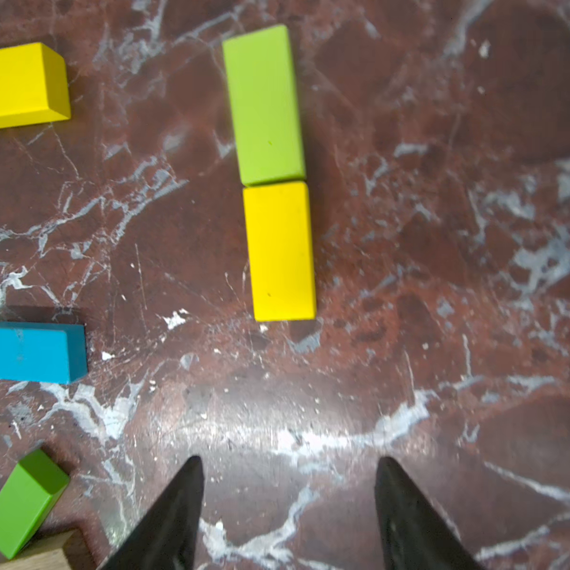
Hey, is the yellow block at <280, 252> within 130 mm of your fingertips right now? True or false? true
Where is the green block at <264, 105> relative to my fingertips, in my own frame? 13 mm left, 91 mm up and 102 mm forward to reach the green block at <264, 105>.
